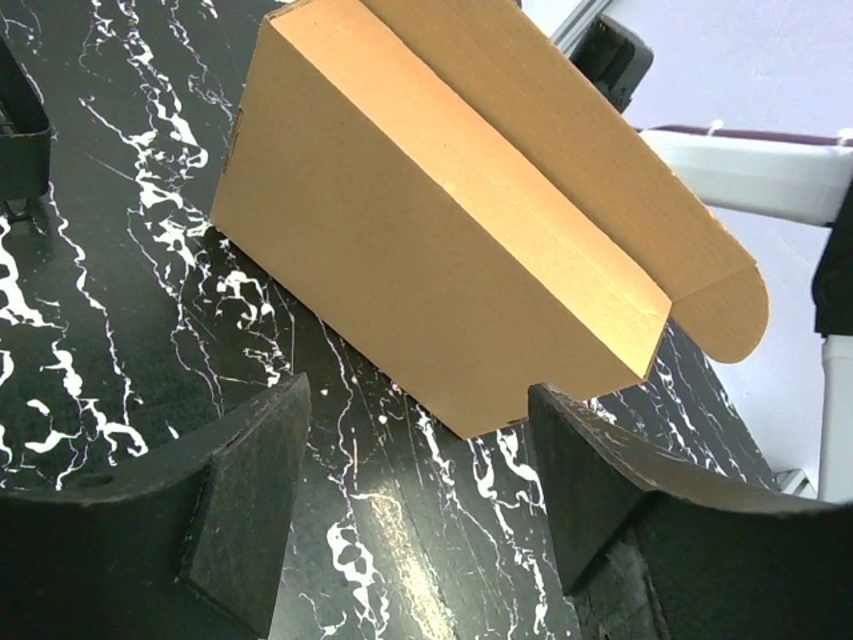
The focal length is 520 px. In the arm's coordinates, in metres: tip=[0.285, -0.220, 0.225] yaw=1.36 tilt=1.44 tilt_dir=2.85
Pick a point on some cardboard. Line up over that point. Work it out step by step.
Cardboard: pixel (377, 190)
Where the gripper would land: (233, 520)
Error right in the image: about 0.009 m
Error up in the image: about 0.141 m
Image right, in the arm's axes = (cos(yaw), sin(yaw)) = (cos(1.36), sin(1.36)) = (0.209, 0.978)
Image up, in the arm's axes = (-sin(yaw), cos(yaw)) = (-0.978, 0.209)
Move = error right * image right + error up * image up = 0.009 * (0.209, 0.978) + 0.141 * (-0.978, 0.209) = (-0.136, 0.038) m
Target = tip + move = (0.285, -0.220) + (-0.136, 0.038) = (0.149, -0.182) m
Length of the move = sqrt((-0.136)^2 + 0.038^2) = 0.141 m
Lined up before moving (within 0.02 m)? 0.141 >= 0.02, so no
